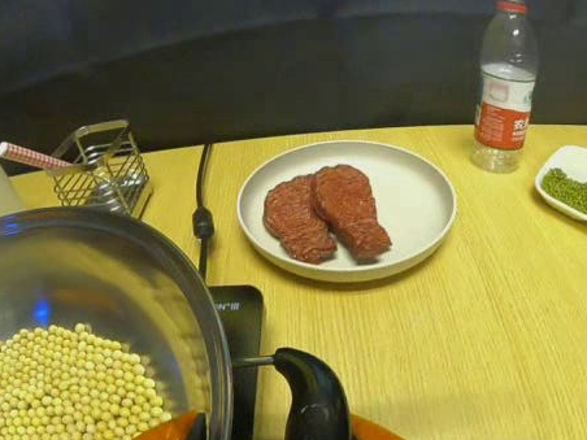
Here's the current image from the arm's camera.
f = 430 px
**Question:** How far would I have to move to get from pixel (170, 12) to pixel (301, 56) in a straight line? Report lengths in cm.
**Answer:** About 17.7 centimetres.

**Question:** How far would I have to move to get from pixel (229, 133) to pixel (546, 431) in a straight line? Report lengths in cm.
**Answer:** About 53.0 centimetres.

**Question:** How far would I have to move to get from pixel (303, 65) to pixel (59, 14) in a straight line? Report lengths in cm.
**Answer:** About 33.7 centimetres.

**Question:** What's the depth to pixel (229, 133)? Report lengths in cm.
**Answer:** About 56.3 centimetres.

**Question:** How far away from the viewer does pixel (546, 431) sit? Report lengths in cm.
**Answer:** About 20.5 centimetres.

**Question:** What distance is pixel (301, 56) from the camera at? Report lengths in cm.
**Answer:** About 49.3 centimetres.

